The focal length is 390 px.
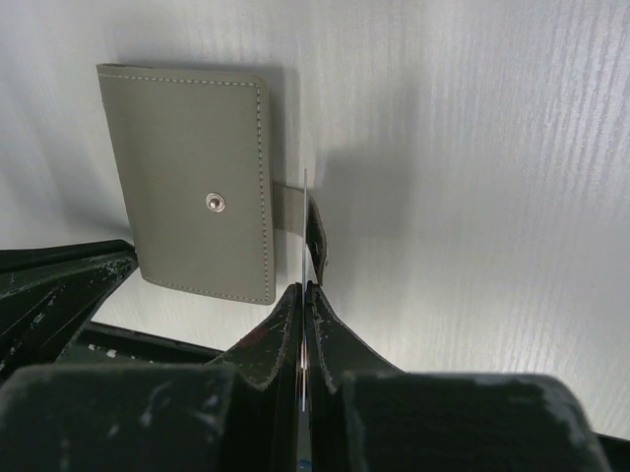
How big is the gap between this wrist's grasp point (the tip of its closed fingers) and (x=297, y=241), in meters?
0.035

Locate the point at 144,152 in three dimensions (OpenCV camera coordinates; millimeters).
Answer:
(-74, -37, 166)

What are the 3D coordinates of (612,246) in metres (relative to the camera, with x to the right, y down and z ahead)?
(0.105, 0.002, 0.134)

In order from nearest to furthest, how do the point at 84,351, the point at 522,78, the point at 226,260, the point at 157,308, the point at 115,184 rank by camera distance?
the point at 522,78, the point at 226,260, the point at 115,184, the point at 157,308, the point at 84,351

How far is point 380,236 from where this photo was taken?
0.534 feet

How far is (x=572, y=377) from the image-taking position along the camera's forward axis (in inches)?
6.45

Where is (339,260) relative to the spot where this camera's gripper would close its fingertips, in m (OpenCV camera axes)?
(0.015, -0.011, 0.026)

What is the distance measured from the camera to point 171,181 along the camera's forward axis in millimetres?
168

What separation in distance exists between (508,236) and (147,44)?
0.536 feet

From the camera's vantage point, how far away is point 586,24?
0.109 metres

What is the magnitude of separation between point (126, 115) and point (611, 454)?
263mm

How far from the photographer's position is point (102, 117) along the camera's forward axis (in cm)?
18.3

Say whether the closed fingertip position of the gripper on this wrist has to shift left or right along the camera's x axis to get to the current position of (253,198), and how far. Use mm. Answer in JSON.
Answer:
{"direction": "left", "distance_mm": 22}

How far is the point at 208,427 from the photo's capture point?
0.030 metres

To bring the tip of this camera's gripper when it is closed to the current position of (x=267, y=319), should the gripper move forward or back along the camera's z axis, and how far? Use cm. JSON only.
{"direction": "back", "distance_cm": 4.3}

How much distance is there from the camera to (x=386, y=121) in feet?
0.461

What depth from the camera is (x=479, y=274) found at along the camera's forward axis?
0.512 ft

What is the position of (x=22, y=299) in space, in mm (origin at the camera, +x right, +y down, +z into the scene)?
(-133, 27, 173)

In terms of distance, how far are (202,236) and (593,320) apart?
16.6 cm

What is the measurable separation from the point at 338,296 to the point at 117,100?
0.128 m

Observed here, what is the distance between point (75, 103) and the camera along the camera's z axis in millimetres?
184

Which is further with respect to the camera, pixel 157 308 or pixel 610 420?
pixel 157 308

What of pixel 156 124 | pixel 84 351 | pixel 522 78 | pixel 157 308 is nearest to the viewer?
pixel 522 78

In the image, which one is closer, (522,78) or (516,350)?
(522,78)

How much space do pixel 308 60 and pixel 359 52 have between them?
1.9 centimetres

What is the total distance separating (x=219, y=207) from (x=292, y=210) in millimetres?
32

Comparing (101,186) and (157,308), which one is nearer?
(101,186)
